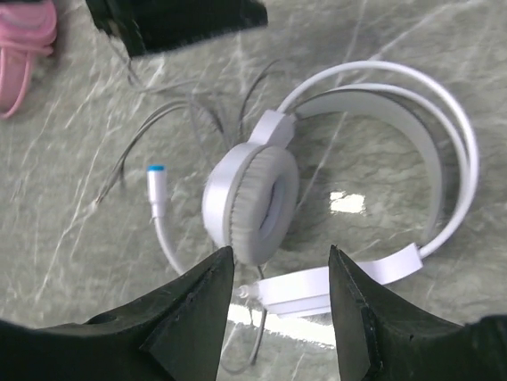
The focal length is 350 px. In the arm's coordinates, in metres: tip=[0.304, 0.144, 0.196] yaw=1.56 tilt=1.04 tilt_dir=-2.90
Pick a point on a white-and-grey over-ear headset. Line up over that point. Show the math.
White-and-grey over-ear headset: pixel (252, 187)
Spot straight below the gripper: (369, 254)
Error right in the image ≈ -0.068 m
Error up in the image ≈ 0.050 m
Image right, in the arm's axes = (cos(yaw), sin(yaw)) = (cos(1.56), sin(1.56)) = (0.011, 1.000)
Image up, in the arm's axes = (-sin(yaw), cos(yaw)) = (-1.000, 0.011)
Move = error right × image right + error up × image up = -0.068 × (0.011, 1.000) + 0.050 × (-1.000, 0.011) = (-0.051, -0.067) m
Goal = tip + move = (0.304, 0.144) + (-0.051, -0.067) = (0.253, 0.077) m
Length of the move = √((-0.051)² + (-0.067)²) = 0.084 m
Lined up before the move (within 0.02 m)? 0.084 ≥ 0.02, so no
